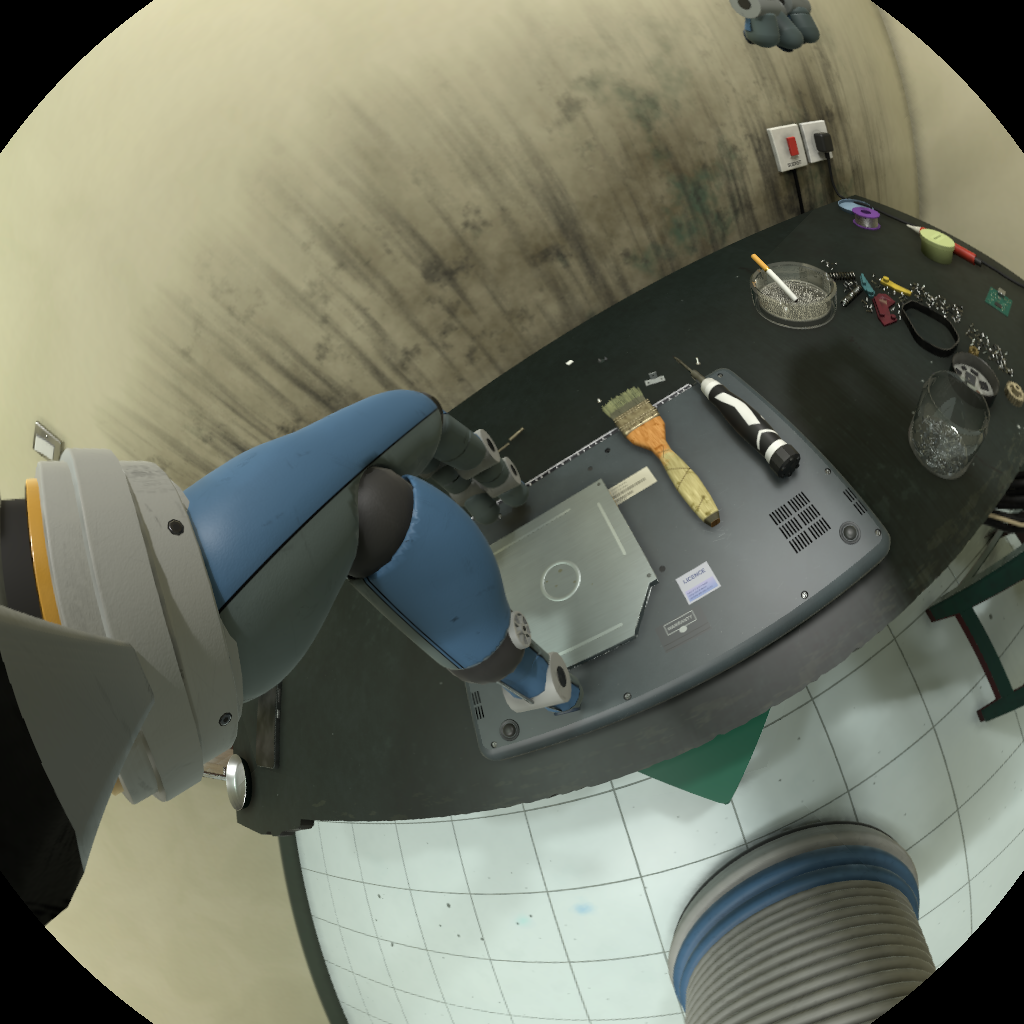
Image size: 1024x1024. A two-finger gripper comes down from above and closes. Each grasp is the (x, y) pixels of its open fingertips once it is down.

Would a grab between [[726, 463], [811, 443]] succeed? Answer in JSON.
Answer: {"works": true}

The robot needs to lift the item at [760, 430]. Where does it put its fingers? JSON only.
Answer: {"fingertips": [[726, 452], [776, 418]]}

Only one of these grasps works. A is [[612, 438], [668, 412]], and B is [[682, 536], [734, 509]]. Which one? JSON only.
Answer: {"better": "A", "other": "slips"}

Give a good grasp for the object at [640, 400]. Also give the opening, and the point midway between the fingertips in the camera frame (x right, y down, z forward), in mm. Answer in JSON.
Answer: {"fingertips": [[639, 465], [684, 440]], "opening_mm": 44, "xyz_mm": [123, -49, 290]}

